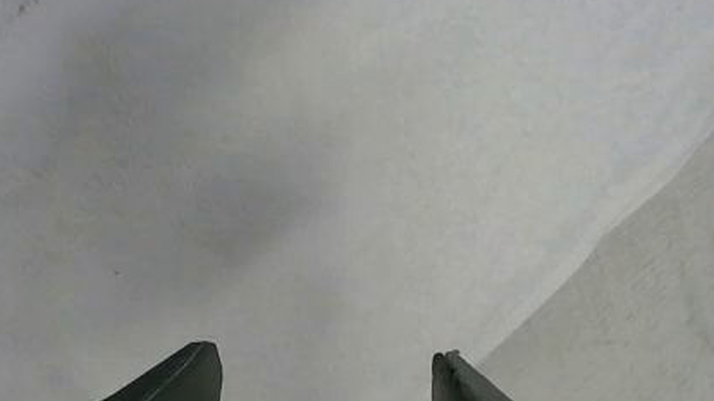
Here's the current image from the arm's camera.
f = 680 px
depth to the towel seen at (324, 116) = 19.9 cm
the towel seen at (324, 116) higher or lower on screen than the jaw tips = higher
